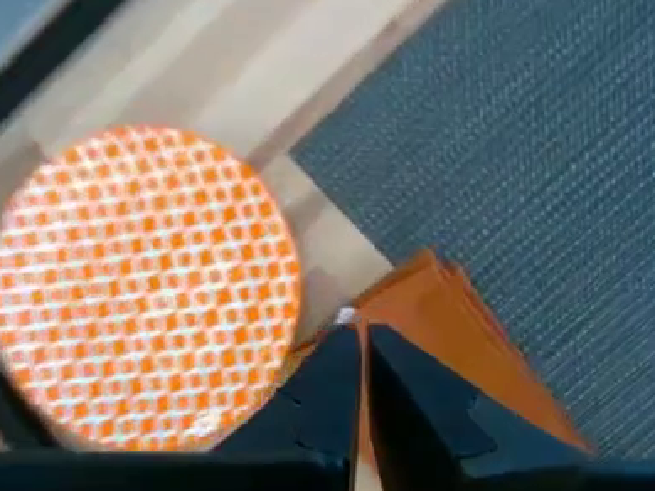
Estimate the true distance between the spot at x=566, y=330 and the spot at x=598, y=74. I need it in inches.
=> 6.5 in.
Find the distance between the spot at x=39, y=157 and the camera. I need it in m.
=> 0.384 m.
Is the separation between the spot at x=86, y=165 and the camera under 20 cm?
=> No.
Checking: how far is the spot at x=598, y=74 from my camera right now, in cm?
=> 35.5 cm.
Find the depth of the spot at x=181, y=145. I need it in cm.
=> 36.3 cm.
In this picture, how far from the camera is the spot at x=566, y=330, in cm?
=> 34.7 cm.
